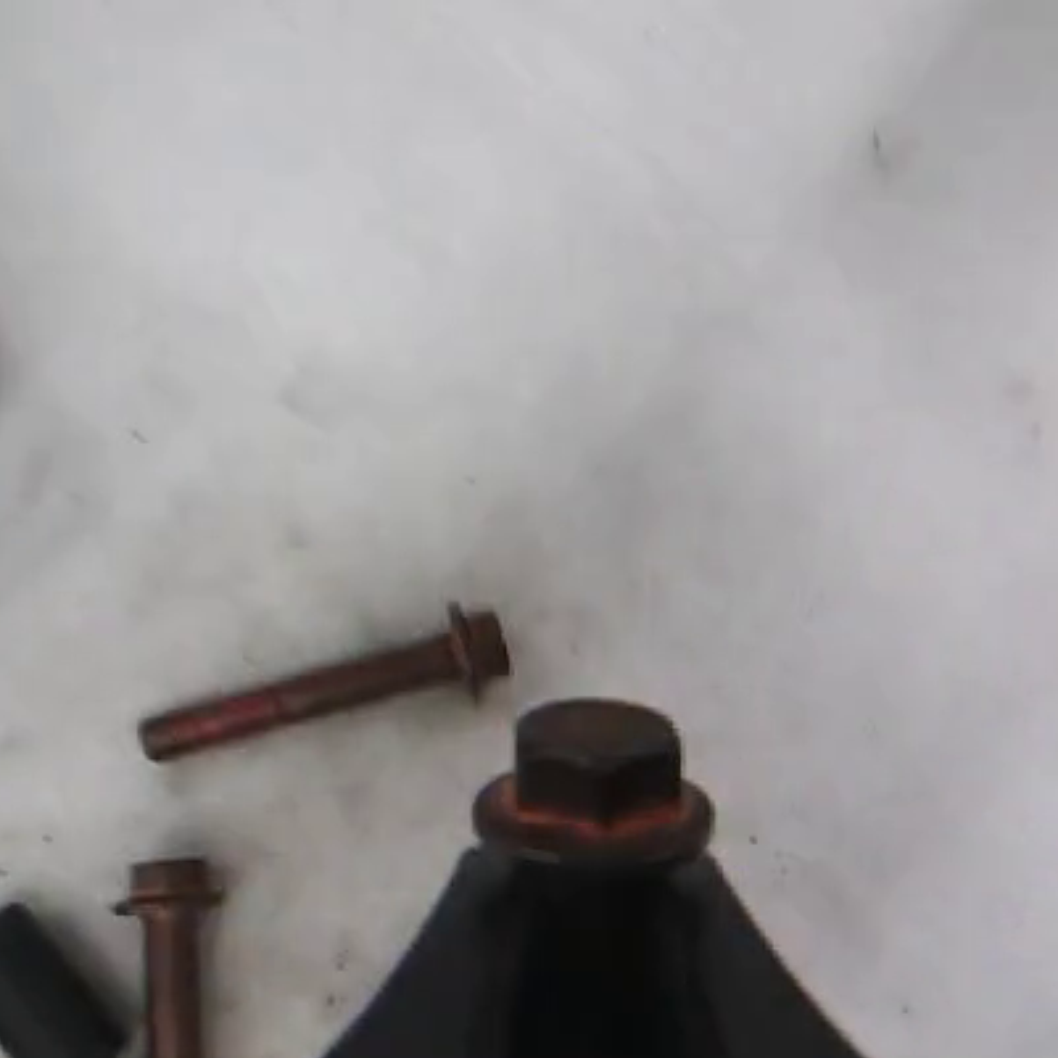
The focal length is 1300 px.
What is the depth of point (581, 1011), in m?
0.105
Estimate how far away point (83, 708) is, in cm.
26.6
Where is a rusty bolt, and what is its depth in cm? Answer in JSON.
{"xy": [592, 771], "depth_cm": 10.1}
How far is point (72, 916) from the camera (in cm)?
25.6
